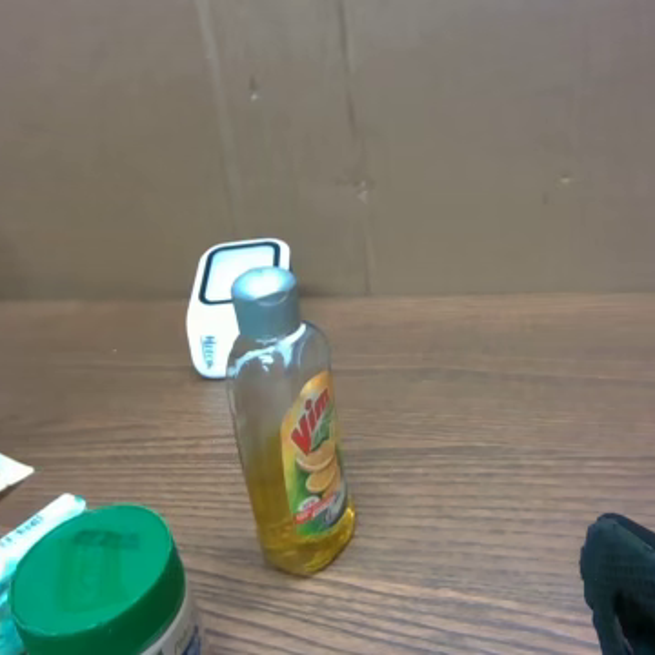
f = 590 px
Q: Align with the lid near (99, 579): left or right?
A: left
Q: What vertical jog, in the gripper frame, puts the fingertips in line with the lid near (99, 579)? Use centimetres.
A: 11.5 down
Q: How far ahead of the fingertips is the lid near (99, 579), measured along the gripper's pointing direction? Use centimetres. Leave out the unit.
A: 9.5
